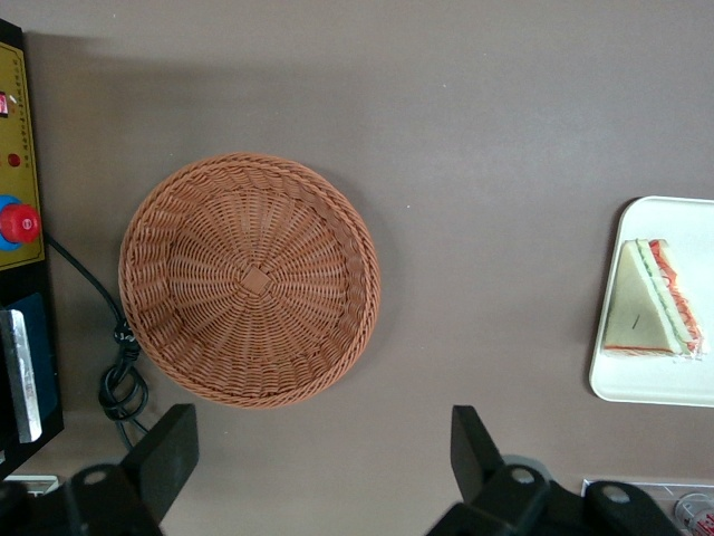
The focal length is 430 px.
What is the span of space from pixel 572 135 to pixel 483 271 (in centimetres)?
18.8

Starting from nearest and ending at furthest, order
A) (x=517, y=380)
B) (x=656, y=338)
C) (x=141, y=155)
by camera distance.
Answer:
(x=656, y=338) < (x=141, y=155) < (x=517, y=380)

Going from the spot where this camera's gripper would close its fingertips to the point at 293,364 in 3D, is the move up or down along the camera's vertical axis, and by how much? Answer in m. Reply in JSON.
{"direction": "down", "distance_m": 0.059}

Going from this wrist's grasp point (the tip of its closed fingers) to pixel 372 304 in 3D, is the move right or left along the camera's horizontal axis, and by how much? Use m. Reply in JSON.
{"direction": "right", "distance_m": 0.026}

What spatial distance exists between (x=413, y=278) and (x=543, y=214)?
0.175m

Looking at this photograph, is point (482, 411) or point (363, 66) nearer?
point (363, 66)

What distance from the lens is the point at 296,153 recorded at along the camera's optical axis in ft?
1.653

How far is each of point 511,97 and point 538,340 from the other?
299 millimetres

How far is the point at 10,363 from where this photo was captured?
445mm

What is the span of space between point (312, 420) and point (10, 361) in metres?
0.343

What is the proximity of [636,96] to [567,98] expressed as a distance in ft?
0.260

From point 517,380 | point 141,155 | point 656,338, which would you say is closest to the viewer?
point 656,338

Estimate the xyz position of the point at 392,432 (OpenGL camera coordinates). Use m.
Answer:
(0.043, -0.214, -0.583)

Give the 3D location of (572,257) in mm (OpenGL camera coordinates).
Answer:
(263, 20, -533)

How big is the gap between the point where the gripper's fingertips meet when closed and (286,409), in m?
0.439

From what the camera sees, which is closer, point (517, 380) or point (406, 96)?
point (406, 96)

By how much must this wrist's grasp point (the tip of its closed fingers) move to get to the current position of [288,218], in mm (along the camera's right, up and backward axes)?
(-71, 117, -341)

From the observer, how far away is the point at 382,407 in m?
0.575

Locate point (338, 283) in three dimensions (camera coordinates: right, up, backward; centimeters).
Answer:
(-2.6, -1.1, -52.1)

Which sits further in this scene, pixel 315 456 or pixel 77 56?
pixel 315 456

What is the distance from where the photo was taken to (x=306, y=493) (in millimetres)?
603

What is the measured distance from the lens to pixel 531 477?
102 mm

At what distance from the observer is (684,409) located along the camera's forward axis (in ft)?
1.893

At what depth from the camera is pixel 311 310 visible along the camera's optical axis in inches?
20.88

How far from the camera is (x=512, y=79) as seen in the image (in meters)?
0.489

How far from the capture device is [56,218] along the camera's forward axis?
519 mm

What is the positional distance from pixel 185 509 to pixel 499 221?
1.903 ft
